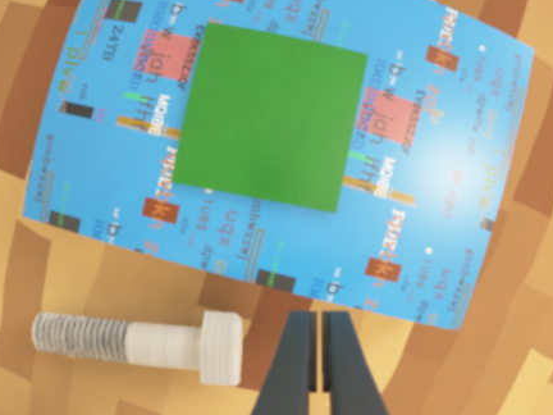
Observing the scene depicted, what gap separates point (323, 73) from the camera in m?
0.15

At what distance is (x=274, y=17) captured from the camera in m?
0.15

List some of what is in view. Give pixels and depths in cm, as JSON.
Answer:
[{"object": "tile", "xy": [270, 117], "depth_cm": 14.9}, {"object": "book", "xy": [398, 146], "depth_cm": 15.3}, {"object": "bolt", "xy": [149, 343], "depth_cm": 16.6}]

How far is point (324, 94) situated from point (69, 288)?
0.497 ft

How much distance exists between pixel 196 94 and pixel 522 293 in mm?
190

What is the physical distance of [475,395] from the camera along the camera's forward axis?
0.643ft

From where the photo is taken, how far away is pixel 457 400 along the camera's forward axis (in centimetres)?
19.6

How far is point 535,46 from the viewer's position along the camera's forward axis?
18.2 centimetres

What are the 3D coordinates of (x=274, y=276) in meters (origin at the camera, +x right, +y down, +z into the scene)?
(-0.001, 0.026, 0.156)

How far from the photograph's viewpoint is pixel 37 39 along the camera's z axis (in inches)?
7.04

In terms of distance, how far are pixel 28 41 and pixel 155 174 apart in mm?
115

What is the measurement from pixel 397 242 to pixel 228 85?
0.288 feet

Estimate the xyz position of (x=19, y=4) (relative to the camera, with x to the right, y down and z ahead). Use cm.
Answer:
(-14.0, -11.0, 17.7)

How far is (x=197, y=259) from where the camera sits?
155 mm

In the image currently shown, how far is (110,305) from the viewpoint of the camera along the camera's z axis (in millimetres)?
189
